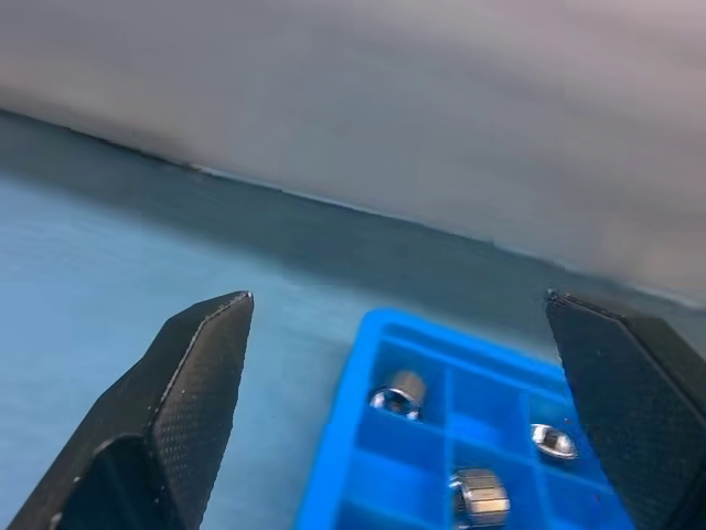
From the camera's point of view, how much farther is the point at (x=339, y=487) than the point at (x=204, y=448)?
12.1 centimetres.
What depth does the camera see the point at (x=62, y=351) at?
26.8 centimetres.
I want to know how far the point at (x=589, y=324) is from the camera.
8.7 centimetres.
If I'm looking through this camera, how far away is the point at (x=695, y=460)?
6.1 centimetres.
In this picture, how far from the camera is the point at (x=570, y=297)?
9.5 centimetres.
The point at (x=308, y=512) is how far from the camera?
18.3 centimetres.
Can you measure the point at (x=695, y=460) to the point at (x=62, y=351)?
31.1 centimetres.
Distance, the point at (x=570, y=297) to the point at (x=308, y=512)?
14.7 centimetres.
